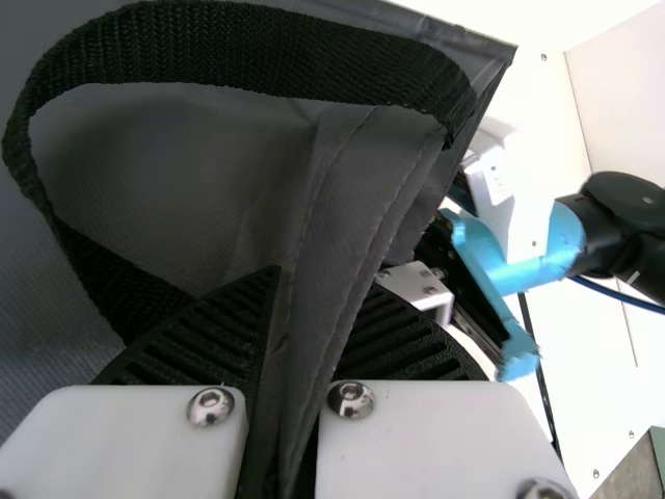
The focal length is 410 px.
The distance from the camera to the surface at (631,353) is 71.1 centimeters.
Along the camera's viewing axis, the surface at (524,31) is 64.4 centimeters out.
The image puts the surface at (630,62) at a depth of 67.2 centimeters.
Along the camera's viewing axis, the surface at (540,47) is 69.6 centimeters out.
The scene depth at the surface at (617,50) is 68.4 centimeters.
